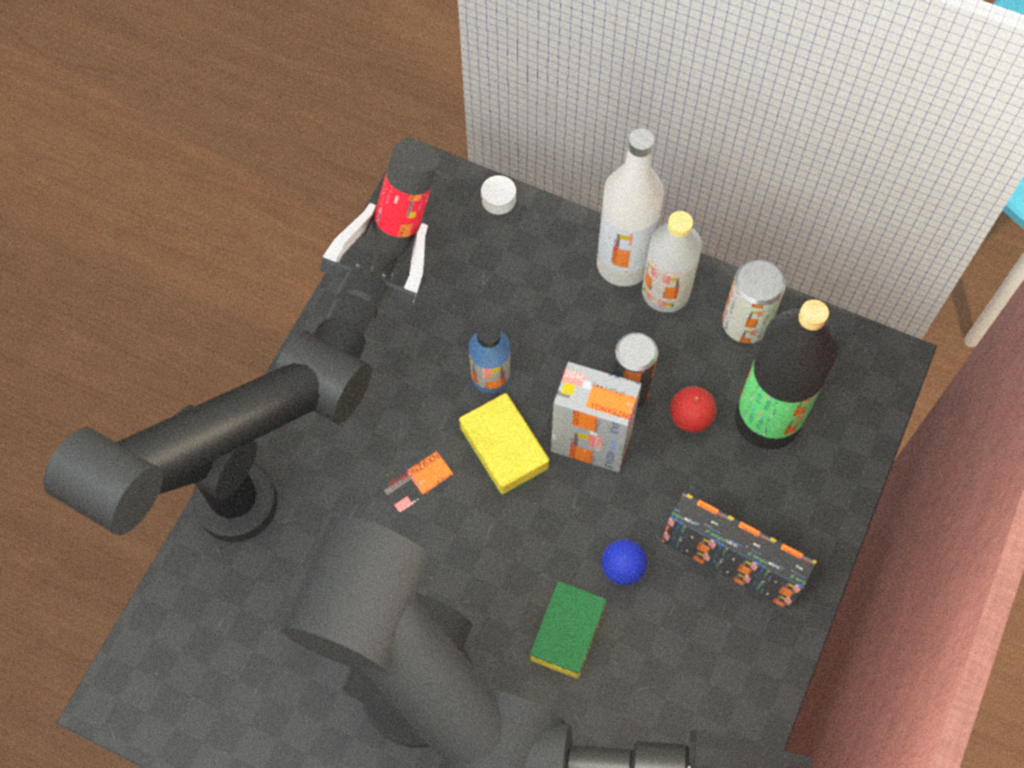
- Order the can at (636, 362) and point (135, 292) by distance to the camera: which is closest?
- the can at (636, 362)
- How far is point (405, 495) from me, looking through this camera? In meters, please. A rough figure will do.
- 1.7 metres
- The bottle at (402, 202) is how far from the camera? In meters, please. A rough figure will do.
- 1.7 metres
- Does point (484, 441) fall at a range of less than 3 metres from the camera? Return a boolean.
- true
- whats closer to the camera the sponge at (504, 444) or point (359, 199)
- the sponge at (504, 444)
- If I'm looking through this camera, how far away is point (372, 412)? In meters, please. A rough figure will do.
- 1.8 metres
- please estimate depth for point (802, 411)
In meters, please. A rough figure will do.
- 1.6 metres
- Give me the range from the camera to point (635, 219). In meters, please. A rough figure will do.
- 1.7 metres
